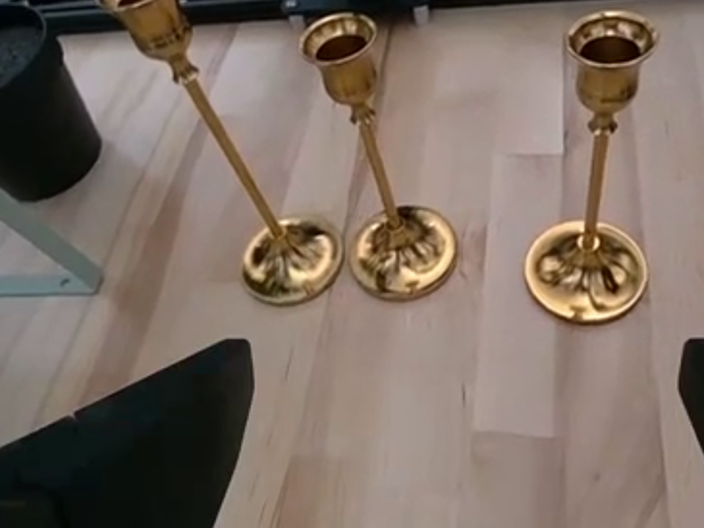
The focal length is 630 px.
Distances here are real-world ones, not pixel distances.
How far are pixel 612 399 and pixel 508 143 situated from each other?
189mm

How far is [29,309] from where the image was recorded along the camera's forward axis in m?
0.434

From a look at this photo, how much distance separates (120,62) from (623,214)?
1.474ft

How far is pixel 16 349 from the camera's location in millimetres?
417

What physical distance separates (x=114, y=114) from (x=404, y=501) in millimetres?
398

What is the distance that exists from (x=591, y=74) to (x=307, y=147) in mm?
268

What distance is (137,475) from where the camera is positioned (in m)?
0.074

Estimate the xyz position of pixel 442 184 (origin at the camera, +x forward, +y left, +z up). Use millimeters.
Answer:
(409, -61, 53)

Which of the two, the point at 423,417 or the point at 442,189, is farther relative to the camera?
the point at 442,189

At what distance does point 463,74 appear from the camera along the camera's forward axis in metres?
0.463

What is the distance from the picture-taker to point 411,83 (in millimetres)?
471

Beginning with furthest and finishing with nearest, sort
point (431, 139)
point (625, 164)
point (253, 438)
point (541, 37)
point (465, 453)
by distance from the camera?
point (541, 37), point (431, 139), point (625, 164), point (253, 438), point (465, 453)

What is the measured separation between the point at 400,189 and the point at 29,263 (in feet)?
0.865

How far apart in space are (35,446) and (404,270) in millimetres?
303

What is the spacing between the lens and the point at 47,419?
1.252 ft

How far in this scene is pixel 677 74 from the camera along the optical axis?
41.5 cm

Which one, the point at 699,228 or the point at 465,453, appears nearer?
the point at 465,453

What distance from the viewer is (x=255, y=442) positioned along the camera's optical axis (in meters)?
0.340

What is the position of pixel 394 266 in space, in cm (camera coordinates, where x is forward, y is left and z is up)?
(36.8, -2.6, -0.2)

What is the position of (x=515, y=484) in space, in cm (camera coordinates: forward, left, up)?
(29.3, -7.9, -10.6)

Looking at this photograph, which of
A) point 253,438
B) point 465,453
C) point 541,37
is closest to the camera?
point 465,453

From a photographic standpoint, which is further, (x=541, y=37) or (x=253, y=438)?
(x=541, y=37)

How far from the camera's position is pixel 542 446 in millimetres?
300
